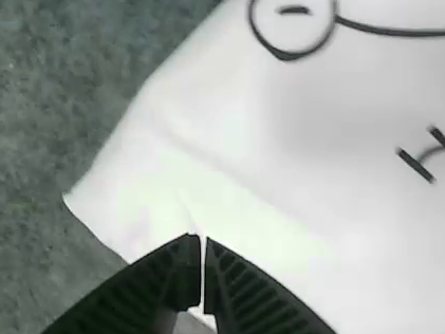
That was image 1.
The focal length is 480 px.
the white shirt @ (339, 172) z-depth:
173 mm
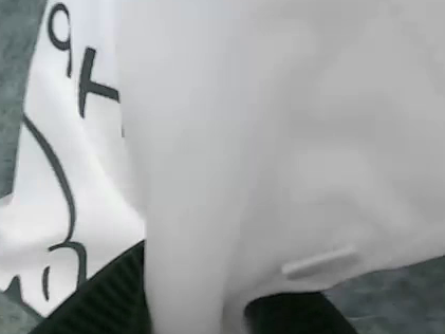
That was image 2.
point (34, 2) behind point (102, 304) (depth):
56 mm
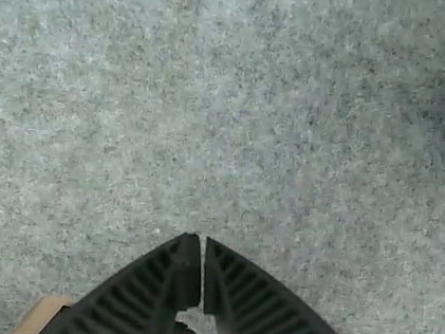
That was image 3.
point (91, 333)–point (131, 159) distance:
136 mm
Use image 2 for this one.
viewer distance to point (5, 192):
185 mm
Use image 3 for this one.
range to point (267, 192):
228 mm
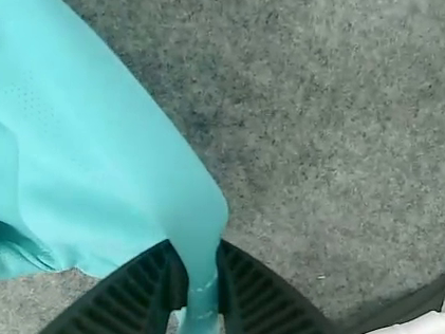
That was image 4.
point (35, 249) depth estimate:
193 mm
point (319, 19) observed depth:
202 mm
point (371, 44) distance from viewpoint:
207 mm
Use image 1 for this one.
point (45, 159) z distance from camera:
181 mm
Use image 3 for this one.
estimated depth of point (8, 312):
239 mm
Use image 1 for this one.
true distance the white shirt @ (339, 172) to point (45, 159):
110 mm
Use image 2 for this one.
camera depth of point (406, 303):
164 mm
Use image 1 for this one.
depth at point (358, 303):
191 mm
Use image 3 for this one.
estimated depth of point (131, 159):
222 mm
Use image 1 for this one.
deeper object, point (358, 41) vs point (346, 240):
Point (346, 240)
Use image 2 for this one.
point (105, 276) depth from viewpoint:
121 mm
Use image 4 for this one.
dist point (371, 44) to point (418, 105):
36 mm
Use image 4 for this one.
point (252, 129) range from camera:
212 mm
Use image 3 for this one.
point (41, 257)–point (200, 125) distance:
100 mm
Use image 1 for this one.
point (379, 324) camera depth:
192 mm
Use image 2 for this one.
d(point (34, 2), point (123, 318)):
116 mm
